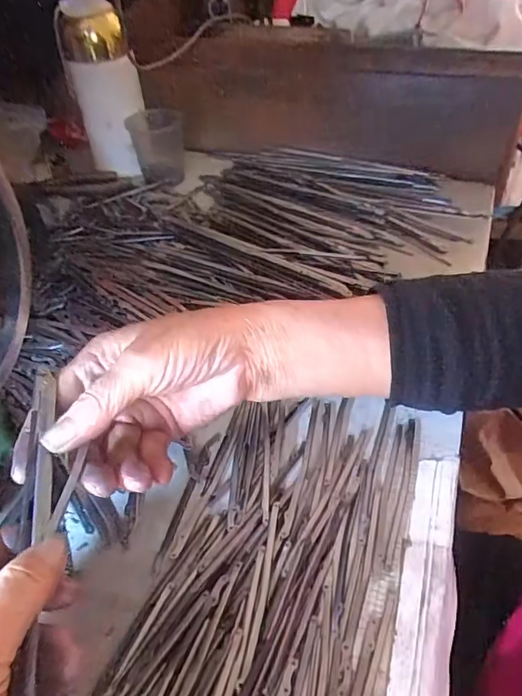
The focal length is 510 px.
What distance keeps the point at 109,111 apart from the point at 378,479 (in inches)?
17.36

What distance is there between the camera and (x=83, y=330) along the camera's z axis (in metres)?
0.37

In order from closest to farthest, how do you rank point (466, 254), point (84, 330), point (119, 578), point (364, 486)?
point (119, 578)
point (364, 486)
point (84, 330)
point (466, 254)

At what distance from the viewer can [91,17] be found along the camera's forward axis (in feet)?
1.55

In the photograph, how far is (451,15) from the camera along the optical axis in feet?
2.09

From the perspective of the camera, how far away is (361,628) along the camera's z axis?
9.22 inches

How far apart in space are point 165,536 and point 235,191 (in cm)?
37.2

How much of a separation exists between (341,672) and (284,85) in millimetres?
548

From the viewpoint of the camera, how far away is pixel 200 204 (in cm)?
51.8

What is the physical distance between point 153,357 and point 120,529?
0.10 meters

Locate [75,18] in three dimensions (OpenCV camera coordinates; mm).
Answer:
(-168, -299, 474)

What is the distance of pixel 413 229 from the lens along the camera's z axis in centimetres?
47.2

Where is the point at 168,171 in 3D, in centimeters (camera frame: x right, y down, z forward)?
(-10.1, -19.1, 55.9)

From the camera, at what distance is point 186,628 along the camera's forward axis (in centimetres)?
23.0

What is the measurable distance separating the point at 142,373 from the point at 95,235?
27.3 cm

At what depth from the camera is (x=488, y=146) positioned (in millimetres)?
570

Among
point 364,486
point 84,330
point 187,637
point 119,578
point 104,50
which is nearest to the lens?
point 187,637

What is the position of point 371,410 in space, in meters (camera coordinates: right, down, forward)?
(0.071, 0.041, 0.327)

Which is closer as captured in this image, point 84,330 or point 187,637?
point 187,637

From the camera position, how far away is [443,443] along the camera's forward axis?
0.31 metres

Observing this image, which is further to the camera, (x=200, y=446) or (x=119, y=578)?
(x=200, y=446)

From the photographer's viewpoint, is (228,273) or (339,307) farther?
(228,273)

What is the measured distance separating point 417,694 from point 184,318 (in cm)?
20.1
